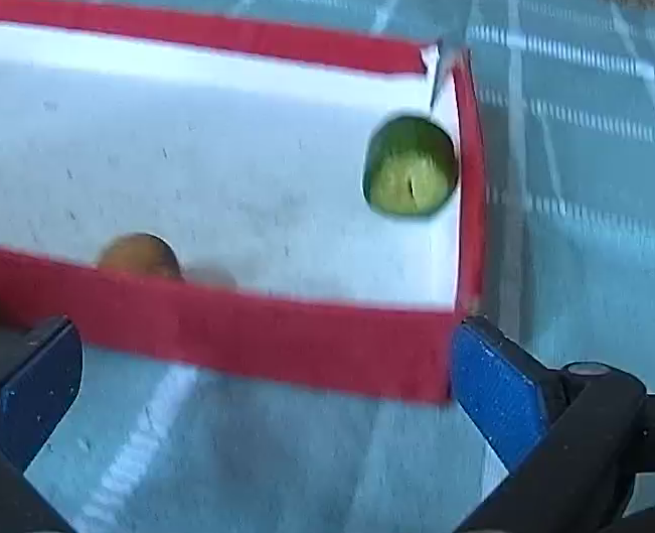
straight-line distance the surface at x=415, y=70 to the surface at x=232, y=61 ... 0.085 m
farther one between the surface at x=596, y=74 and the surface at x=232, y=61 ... the surface at x=596, y=74
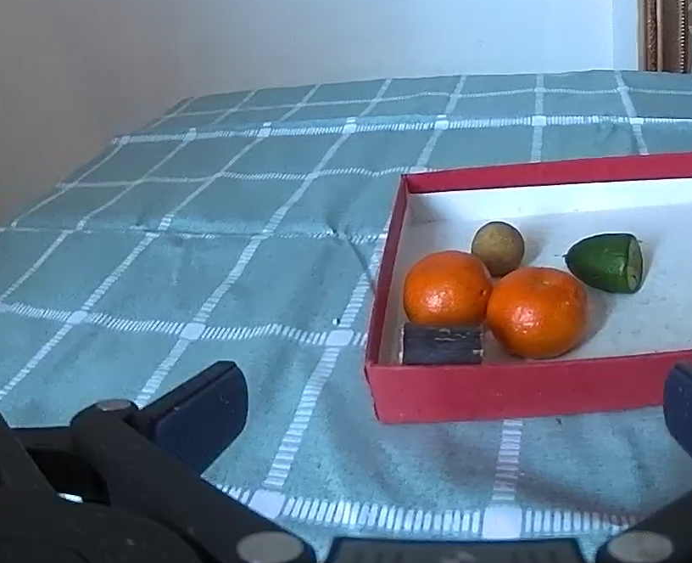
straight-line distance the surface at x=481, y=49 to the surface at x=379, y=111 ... 0.369 m
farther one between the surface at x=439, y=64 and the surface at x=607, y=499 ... the surface at x=439, y=64
